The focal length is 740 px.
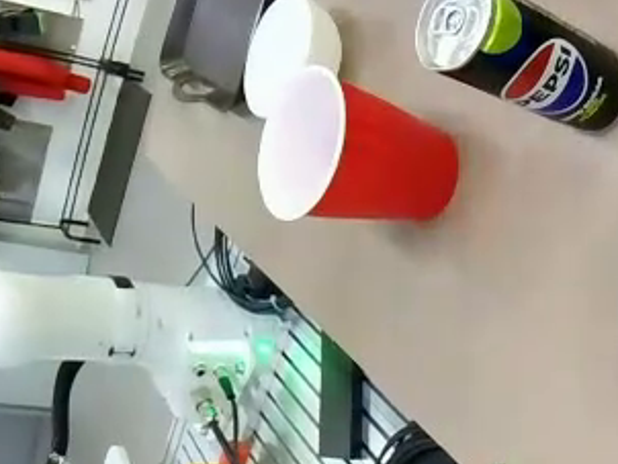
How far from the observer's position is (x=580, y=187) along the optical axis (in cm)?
39.7

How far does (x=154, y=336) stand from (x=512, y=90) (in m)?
0.673

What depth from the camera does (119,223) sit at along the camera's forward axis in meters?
3.705

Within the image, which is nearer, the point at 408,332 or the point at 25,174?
the point at 408,332

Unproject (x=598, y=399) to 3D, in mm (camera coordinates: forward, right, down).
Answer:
(361, 152, 86)

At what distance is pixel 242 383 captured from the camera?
94.7 centimetres

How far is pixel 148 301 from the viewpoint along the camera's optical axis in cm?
92.6

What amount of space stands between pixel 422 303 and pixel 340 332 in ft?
0.319

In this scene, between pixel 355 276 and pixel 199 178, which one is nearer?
pixel 355 276

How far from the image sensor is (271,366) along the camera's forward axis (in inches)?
36.59

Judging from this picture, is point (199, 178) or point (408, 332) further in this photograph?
point (199, 178)

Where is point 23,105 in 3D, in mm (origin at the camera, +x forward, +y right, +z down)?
(3606, -1462, -668)

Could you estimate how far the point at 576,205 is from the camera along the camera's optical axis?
0.398 metres

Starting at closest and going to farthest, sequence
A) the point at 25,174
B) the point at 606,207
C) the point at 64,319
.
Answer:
the point at 606,207 → the point at 64,319 → the point at 25,174

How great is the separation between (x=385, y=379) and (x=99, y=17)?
3.501 metres

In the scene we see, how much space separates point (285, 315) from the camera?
3.028 feet

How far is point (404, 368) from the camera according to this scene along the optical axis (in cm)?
50.2

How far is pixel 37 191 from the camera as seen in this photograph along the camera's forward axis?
3.770 meters

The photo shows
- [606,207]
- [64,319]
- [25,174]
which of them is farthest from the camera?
[25,174]

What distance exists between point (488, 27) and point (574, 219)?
0.136 metres

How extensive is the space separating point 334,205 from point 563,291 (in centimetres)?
14.4

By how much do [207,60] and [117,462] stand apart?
28.77 inches

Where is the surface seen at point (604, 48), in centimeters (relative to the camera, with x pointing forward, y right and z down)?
(36.4, 15.6, -9.8)
